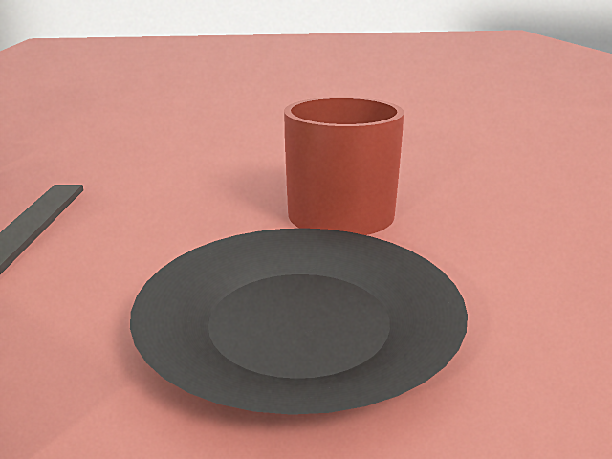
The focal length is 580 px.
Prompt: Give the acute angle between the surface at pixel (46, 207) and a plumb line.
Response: About 90°.

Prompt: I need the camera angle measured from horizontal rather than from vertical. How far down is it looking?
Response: About 25°.

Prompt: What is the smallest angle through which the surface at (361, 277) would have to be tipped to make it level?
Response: About 28°.

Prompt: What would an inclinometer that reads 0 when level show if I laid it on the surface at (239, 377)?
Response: About 23°.

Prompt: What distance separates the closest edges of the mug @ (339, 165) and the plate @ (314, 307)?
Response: About 1 in.

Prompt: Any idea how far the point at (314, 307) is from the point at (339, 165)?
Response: About 4 in.

